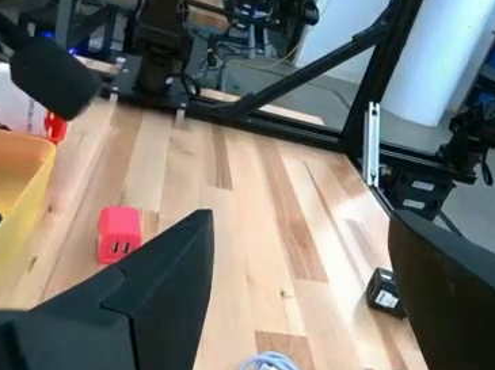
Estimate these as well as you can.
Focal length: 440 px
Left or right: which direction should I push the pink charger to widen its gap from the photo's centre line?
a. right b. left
b
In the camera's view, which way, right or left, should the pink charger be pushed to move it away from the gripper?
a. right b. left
b
